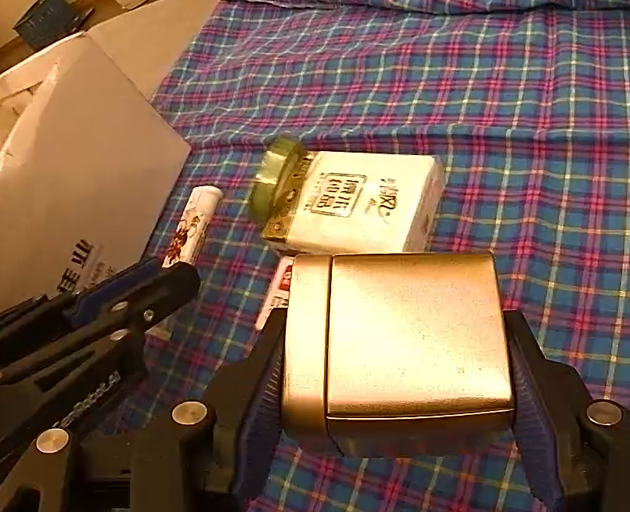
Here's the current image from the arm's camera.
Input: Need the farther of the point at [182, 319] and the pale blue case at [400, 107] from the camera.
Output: pale blue case not visible
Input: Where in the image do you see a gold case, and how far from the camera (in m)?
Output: [411, 339], 0.103 m
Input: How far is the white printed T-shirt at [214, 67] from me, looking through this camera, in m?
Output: not in the image
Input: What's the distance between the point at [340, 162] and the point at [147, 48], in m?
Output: 0.382 m
